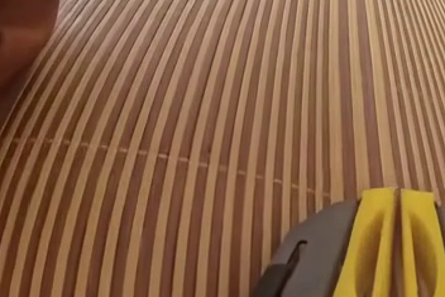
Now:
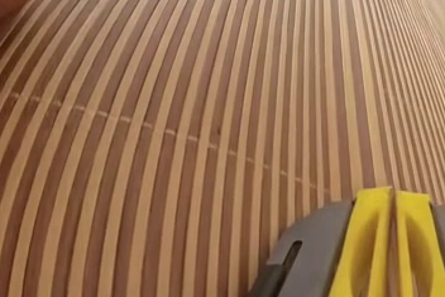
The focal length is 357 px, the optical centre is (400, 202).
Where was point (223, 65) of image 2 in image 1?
[217, 85]
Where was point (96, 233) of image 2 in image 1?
[97, 253]
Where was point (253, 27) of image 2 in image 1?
[250, 42]
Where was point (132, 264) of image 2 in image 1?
[126, 278]
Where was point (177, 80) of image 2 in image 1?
[171, 107]
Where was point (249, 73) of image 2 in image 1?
[244, 89]
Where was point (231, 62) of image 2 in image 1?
[226, 81]
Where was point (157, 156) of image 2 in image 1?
[151, 180]
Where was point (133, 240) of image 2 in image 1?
[128, 257]
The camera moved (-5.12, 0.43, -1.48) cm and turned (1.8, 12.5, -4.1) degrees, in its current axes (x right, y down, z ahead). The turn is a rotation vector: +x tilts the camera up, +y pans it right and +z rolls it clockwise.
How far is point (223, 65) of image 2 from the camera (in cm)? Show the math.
Match in image 1: (217, 85)
Lens distortion: too large to triangulate
Estimated depth: about 20.9 cm
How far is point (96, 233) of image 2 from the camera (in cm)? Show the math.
Match in image 1: (97, 253)
Lens distortion: too large to triangulate
Estimated depth: about 11.6 cm
